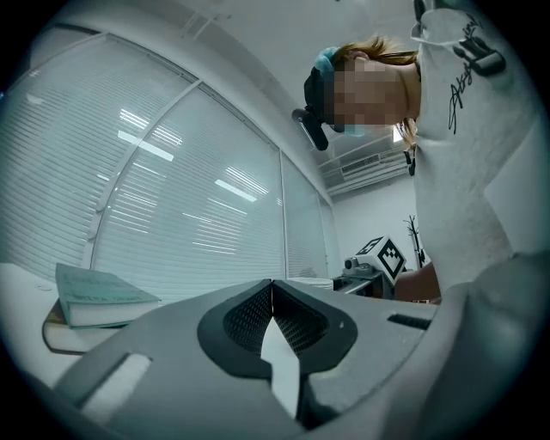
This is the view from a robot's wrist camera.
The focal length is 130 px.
Measured from the camera, the farther of the surface at (267, 241) and the surface at (375, 168) is the surface at (375, 168).
Between the surface at (370, 227) and the surface at (223, 102), the more distant from the lens is the surface at (370, 227).
From the lens, the surface at (340, 200) is about 3.21m away.
The surface at (321, 161) has a depth from the camera of 2.90m.
The Euclidean distance from the surface at (340, 200) to the surface at (267, 241) measures 2.97m.
Relative to the camera, the surface at (393, 182) sits at a depth of 2.47m.
